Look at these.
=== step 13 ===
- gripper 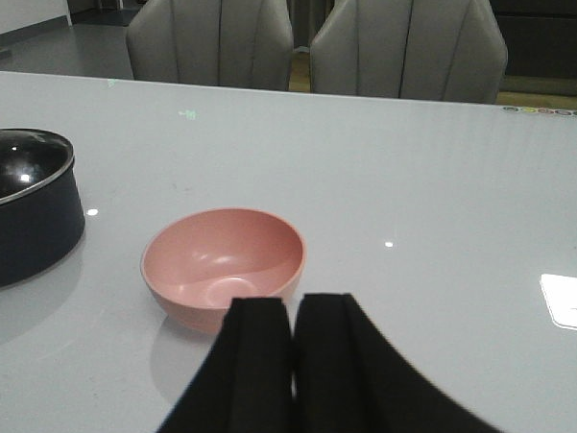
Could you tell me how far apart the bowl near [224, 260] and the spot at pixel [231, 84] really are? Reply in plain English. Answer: ~104.1 centimeters
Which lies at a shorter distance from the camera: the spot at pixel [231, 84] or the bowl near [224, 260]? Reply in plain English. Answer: The bowl near [224, 260] is in front.
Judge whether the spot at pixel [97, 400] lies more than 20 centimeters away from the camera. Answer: yes
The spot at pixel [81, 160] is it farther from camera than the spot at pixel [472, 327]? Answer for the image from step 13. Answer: yes
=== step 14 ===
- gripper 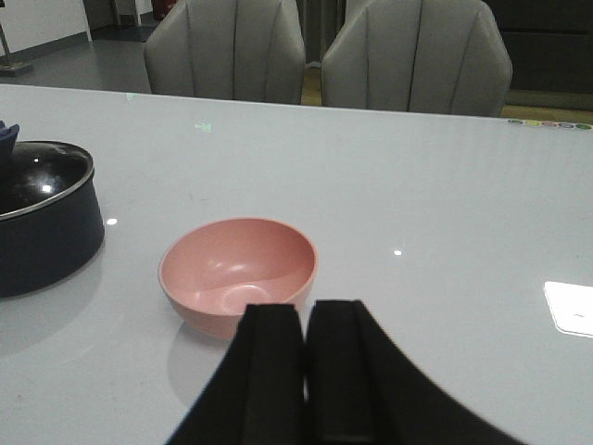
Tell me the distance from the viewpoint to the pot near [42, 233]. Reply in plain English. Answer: Roughly 40.5 centimeters.
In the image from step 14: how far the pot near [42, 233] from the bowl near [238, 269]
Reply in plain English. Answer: Estimated: 17.6 centimeters.
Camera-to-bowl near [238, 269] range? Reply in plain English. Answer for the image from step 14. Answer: Roughly 44.2 centimeters.
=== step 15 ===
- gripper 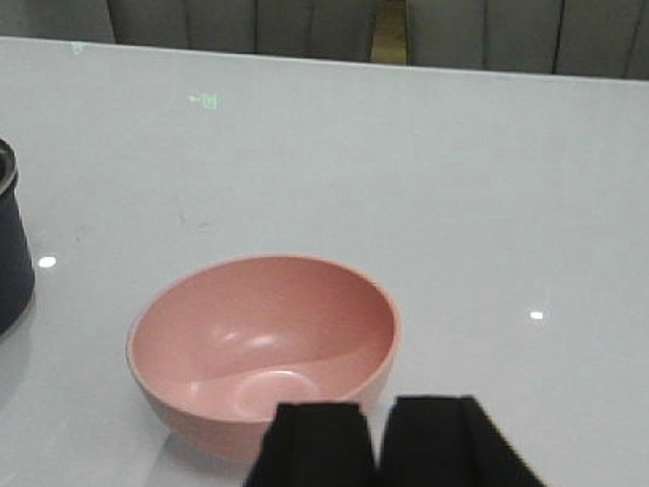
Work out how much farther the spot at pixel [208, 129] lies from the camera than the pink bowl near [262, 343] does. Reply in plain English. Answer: 30.7 centimeters.
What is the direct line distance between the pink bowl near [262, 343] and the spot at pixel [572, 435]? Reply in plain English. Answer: 17.4 centimeters or so.
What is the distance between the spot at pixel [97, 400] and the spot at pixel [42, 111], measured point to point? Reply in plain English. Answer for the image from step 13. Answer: Just about 63.4 centimeters.
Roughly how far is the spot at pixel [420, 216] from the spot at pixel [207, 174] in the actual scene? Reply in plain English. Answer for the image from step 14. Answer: Around 29.9 centimeters, point to point.
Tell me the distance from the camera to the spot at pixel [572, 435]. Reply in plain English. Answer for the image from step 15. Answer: I'd estimate 39.9 centimeters.
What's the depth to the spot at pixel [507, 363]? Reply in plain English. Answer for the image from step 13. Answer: 36.8 centimeters.
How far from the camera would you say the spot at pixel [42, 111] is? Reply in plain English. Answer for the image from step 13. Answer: Approximately 81.1 centimeters.
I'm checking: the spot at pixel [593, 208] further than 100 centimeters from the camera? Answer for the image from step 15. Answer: no
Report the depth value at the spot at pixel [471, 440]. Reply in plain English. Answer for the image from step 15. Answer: Roughly 10.3 centimeters.
